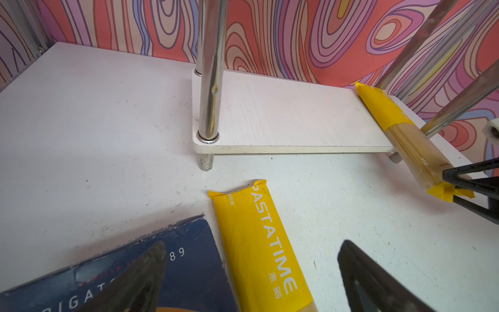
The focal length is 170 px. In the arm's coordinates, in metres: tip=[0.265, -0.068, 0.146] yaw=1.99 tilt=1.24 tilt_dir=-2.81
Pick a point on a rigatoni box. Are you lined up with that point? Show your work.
Rigatoni box: pixel (188, 265)
Going straight down, the gripper lands at: (227, 281)
Error right in the image: about -0.033 m
Error up in the image: about 0.010 m
Image right, in the arm's axes = (cos(yaw), sin(yaw)) = (cos(1.99), sin(1.99)) = (-0.407, 0.913)
Image up, in the arm's axes = (-sin(yaw), cos(yaw)) = (-0.913, -0.407)
Move = error right * image right + error up * image up = -0.033 * (-0.407, 0.913) + 0.010 * (-0.913, -0.407) = (0.004, -0.034) m
Target = tip + move = (0.265, -0.068) + (0.004, -0.034) = (0.269, -0.102) m
Distance to move = sqrt(0.004^2 + (-0.034)^2) = 0.034 m
Lined up (within 0.02 m)? 0.034 >= 0.02, so no
